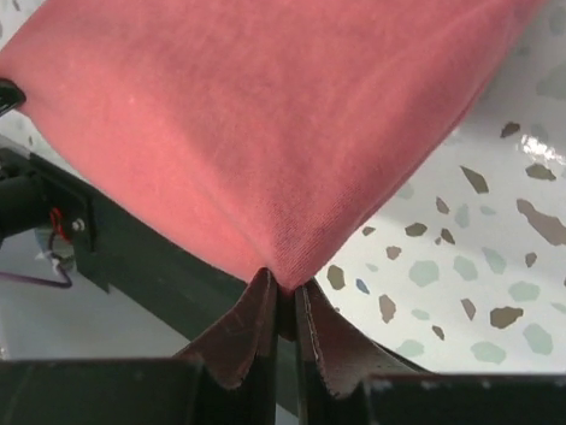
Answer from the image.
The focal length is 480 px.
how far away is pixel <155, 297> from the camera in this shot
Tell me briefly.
About 0.48 m.
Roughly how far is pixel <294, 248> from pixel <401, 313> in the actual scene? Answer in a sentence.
The distance is about 0.19 m.
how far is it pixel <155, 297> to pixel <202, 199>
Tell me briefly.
Straight line: 0.34 m.
